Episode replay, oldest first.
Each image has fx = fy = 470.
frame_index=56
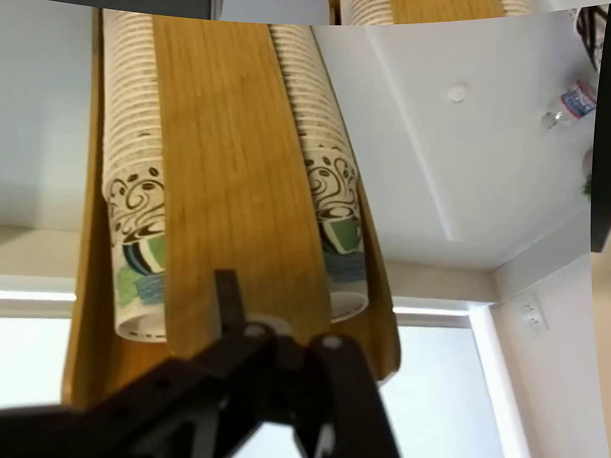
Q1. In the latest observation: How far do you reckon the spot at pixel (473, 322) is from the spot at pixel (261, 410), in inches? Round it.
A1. 40

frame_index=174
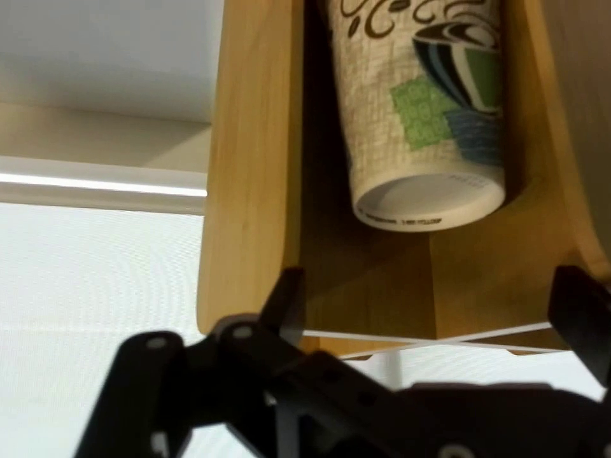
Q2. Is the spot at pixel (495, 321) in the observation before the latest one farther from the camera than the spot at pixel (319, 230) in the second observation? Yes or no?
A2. Yes.

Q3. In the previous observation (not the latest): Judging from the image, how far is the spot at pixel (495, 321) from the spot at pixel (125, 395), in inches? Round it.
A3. 43

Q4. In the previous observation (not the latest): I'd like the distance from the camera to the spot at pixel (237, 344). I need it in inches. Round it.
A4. 4

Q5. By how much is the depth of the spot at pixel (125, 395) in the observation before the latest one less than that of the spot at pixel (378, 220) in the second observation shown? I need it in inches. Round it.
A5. 4

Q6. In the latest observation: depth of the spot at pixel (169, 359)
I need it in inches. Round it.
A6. 4

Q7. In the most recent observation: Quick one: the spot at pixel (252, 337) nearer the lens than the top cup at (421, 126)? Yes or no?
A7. Yes.

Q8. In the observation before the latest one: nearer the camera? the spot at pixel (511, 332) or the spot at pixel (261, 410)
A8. spot at pixel (261, 410)

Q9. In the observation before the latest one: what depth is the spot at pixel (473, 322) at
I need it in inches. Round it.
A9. 41

